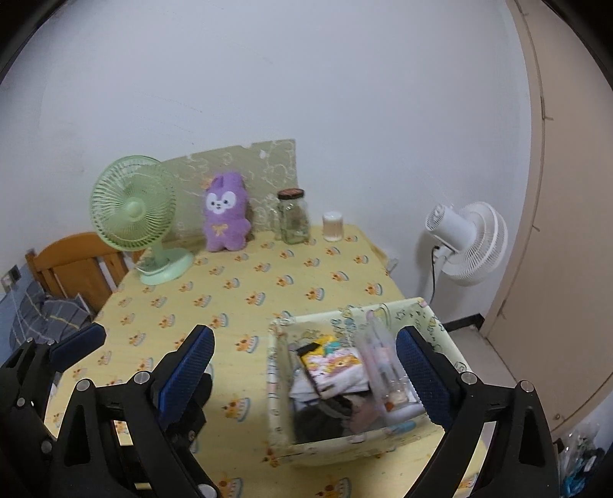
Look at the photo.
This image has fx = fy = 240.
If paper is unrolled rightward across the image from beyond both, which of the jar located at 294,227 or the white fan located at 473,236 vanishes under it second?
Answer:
The white fan.
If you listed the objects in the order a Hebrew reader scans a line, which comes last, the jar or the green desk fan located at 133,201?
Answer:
The green desk fan.
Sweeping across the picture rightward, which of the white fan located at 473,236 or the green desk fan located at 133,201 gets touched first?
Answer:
The green desk fan.
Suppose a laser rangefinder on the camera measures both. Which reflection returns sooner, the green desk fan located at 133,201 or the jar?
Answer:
The green desk fan.
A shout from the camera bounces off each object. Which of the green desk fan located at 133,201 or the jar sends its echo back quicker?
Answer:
The green desk fan.
